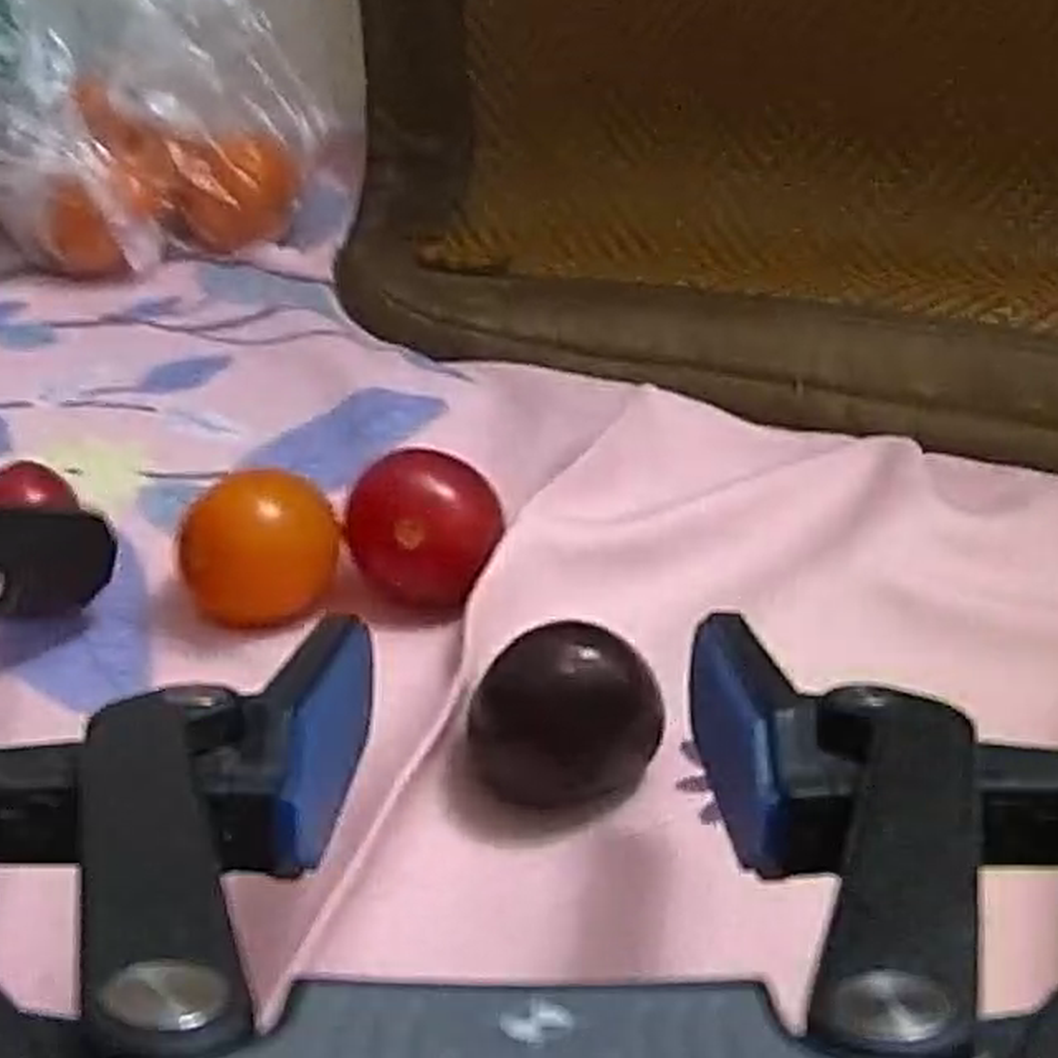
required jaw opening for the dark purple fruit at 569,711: 0.029 m
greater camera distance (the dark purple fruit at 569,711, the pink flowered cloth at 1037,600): The pink flowered cloth
